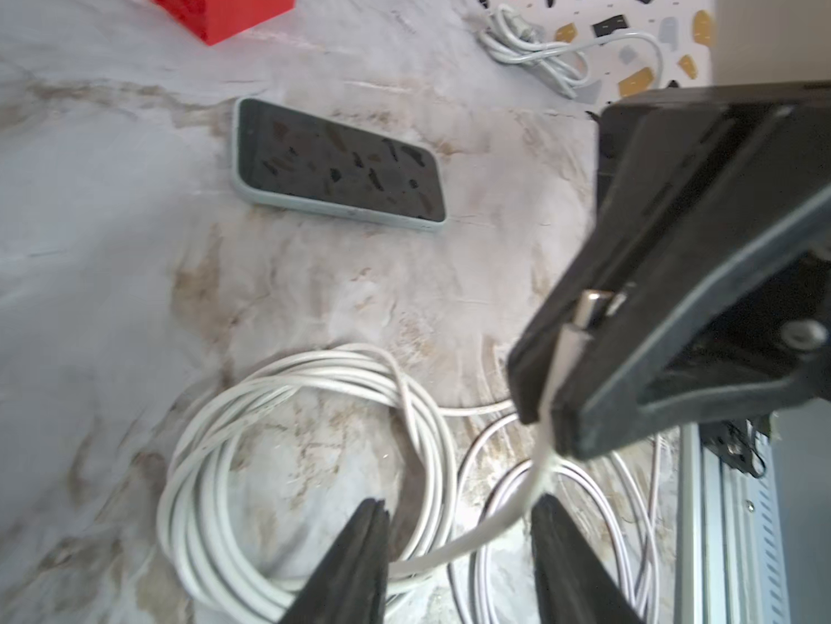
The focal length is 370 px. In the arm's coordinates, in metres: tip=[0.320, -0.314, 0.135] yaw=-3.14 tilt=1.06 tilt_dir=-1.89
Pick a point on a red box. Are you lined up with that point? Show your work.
Red box: pixel (217, 13)
Going straight down, the gripper lands at: (342, 519)
Gap right in the image ≈ -0.131 m
Gap up in the image ≈ 0.277 m
Image right, in the arm's axes = (cos(yaw), sin(yaw)) = (cos(-3.14), sin(-3.14)) = (-1.000, -0.002)
Image up, in the arm's axes = (-sin(yaw), cos(yaw)) = (0.002, -1.000)
Move = gap right * image right + gap up * image up = -0.131 * (-1.000, -0.002) + 0.277 * (0.002, -1.000) = (0.132, -0.277) m
Goal = tip + move = (0.320, -0.314) + (0.132, -0.277) = (0.452, -0.591) m
Distance to move = sqrt(0.132^2 + (-0.277)^2) = 0.307 m
Lined up (within 0.02 m)? 0.307 >= 0.02, so no
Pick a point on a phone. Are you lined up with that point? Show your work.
Phone: pixel (307, 162)
Going straight down, the gripper lands at: (342, 519)
Gap right in the image ≈ -0.057 m
Gap up in the image ≈ 0.194 m
Image right, in the arm's axes = (cos(yaw), sin(yaw)) = (cos(-3.14), sin(-3.14)) = (-1.000, -0.002)
Image up, in the arm's axes = (-sin(yaw), cos(yaw)) = (0.002, -1.000)
Move = gap right * image right + gap up * image up = -0.057 * (-1.000, -0.002) + 0.194 * (0.002, -1.000) = (0.057, -0.194) m
Goal = tip + move = (0.320, -0.314) + (0.057, -0.194) = (0.377, -0.508) m
Distance to move = sqrt(0.057^2 + (-0.194)^2) = 0.202 m
Lined up (within 0.02 m)? 0.202 >= 0.02, so no
